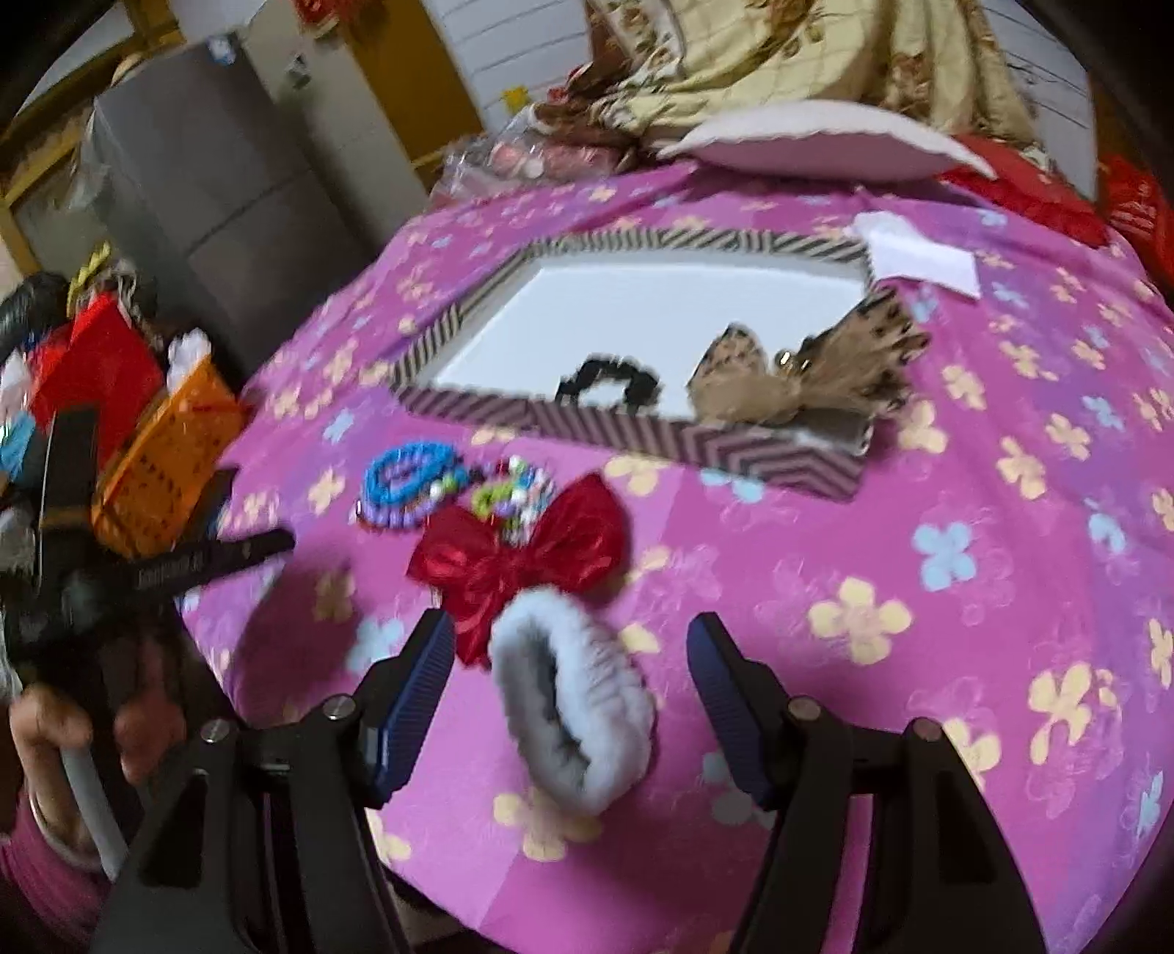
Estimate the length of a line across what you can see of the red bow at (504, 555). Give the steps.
Physical span: about 9.7 cm
Edge pixels: (442, 599), (606, 485)
Apparent span = sqrt((606 - 442)^2 + (599 - 485)^2) = 200 px
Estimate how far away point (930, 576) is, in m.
0.15
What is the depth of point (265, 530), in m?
0.21
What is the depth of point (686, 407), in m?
0.25
